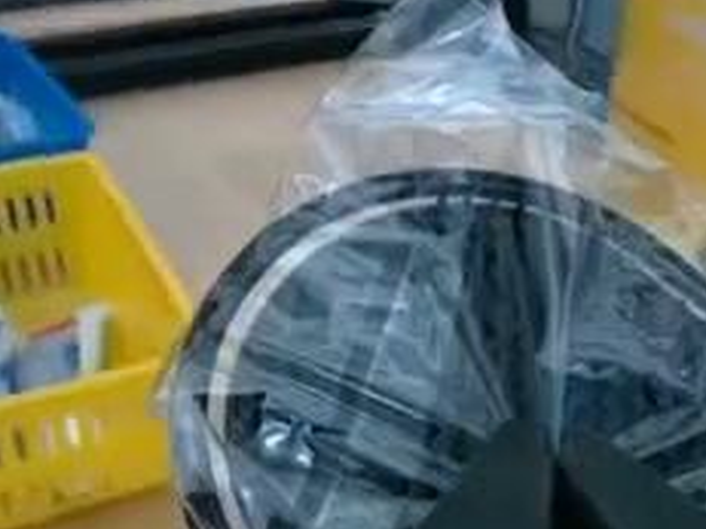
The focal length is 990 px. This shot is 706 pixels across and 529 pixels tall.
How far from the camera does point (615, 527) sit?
0.076 meters

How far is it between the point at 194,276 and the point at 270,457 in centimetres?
31.7

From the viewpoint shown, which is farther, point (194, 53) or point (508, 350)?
point (194, 53)

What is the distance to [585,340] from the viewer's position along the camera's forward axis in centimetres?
11.7

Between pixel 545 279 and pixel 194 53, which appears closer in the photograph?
pixel 545 279

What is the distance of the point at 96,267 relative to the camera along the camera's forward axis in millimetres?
392

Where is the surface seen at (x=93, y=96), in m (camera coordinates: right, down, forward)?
(-0.151, -0.099, 0.602)

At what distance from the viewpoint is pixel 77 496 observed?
0.299 metres

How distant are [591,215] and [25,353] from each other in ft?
0.892

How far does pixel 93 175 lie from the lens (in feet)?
1.255

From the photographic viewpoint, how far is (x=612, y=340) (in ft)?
0.386

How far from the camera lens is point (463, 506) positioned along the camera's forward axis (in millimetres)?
81

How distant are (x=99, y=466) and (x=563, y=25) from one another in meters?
2.914

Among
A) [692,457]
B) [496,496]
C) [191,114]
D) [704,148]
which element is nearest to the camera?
[496,496]

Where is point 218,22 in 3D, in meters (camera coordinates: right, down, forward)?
(-0.088, -0.160, 0.674)

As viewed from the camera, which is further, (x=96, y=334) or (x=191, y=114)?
(x=191, y=114)

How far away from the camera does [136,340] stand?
0.352 metres

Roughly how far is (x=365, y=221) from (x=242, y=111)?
1.554 feet

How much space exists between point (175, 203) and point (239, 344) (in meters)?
0.373

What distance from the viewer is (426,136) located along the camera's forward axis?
0.443 feet

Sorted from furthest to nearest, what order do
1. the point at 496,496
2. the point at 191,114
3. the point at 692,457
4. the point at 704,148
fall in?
the point at 191,114
the point at 704,148
the point at 692,457
the point at 496,496

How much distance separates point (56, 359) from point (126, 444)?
6.5cm

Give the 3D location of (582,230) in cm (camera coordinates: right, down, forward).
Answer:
(2.9, -0.4, 12.3)
